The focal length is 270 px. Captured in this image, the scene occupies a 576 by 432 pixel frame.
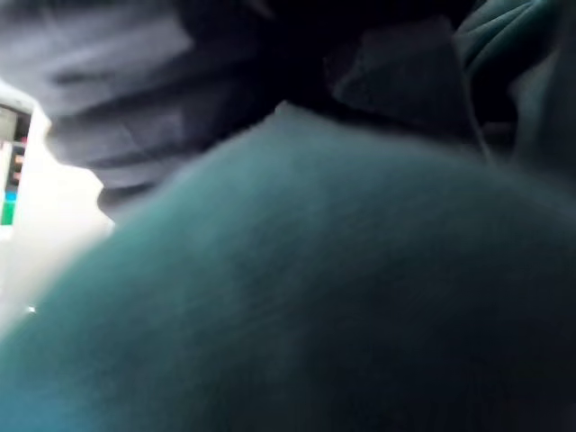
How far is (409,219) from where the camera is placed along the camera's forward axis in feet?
0.151

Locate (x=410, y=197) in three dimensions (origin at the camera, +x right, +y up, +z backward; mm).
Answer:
(22, 5, -47)

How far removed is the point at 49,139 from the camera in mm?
72

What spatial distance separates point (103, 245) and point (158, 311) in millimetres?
22

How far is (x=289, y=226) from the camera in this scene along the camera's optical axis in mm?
45

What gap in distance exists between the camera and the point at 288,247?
0.044 meters

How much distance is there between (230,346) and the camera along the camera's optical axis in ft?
0.133

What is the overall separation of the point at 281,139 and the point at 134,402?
0.048 m

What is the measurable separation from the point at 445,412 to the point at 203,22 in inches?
3.09

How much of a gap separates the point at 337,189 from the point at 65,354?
50mm

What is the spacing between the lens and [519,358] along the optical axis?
0.036 m

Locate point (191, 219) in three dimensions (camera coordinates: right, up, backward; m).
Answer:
(-0.016, 0.001, -0.048)

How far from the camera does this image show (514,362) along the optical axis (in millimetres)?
36

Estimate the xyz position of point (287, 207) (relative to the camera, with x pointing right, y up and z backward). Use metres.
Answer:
(0.001, 0.003, -0.046)

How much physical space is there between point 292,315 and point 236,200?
0.071 ft

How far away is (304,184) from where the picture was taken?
4.7 centimetres

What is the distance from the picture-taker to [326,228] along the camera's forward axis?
4.5cm

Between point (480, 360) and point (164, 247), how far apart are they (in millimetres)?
50
